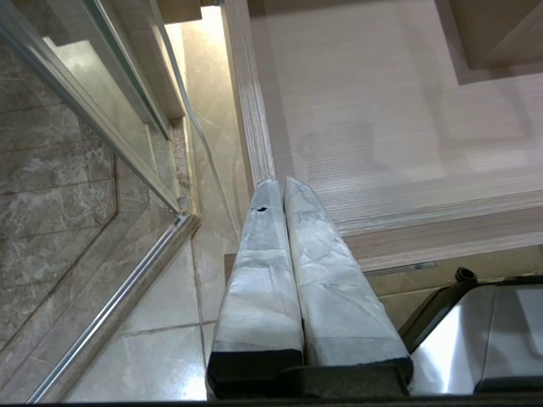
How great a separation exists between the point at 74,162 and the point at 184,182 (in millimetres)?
170

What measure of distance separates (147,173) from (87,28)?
0.14 meters

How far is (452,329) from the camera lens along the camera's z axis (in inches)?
12.43

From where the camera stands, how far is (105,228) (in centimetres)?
50.4

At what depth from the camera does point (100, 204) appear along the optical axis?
515 millimetres

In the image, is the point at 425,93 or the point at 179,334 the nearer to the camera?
the point at 425,93

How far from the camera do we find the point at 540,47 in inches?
13.45

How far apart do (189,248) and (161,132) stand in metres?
0.17

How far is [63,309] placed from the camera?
47.0 centimetres

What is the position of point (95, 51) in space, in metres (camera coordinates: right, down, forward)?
(-0.141, -0.122, 0.288)

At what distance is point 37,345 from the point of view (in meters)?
0.46

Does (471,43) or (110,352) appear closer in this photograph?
(471,43)

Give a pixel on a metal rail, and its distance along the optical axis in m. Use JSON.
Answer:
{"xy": [123, 294], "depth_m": 0.471}

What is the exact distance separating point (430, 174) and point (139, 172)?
0.868 ft

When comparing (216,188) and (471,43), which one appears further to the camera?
(216,188)

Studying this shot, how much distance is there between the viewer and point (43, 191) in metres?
0.51

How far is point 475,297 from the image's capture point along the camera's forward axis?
12.79 inches

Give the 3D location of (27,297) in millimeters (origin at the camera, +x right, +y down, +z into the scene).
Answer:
(-326, 125, 472)
